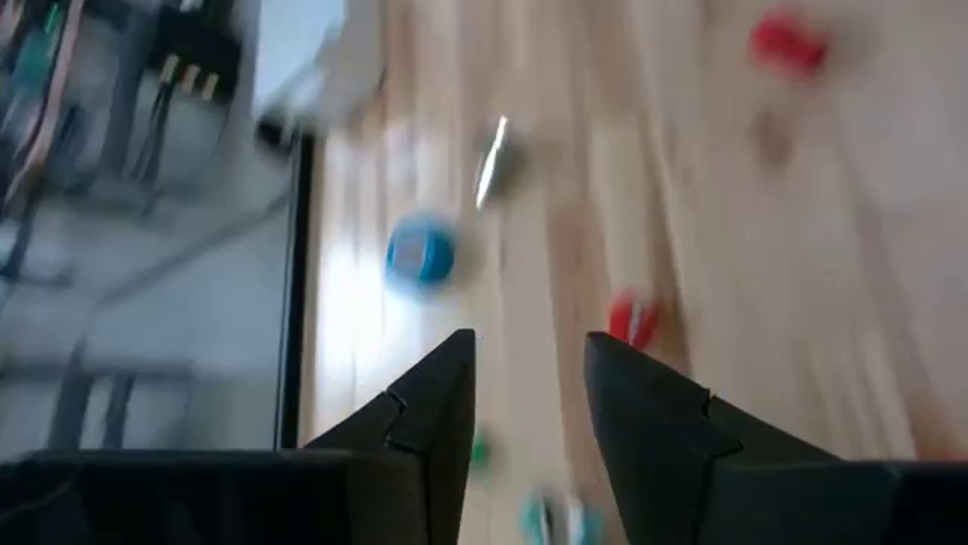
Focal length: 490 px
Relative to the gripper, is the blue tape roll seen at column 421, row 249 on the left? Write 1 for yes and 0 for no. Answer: 1
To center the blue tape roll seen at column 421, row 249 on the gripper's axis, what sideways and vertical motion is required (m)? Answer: 0.066 m left, 0.063 m down
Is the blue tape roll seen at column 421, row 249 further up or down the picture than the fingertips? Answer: up
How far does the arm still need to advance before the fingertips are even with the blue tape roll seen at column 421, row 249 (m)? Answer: 0.295 m
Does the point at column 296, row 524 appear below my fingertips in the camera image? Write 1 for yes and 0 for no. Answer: 1
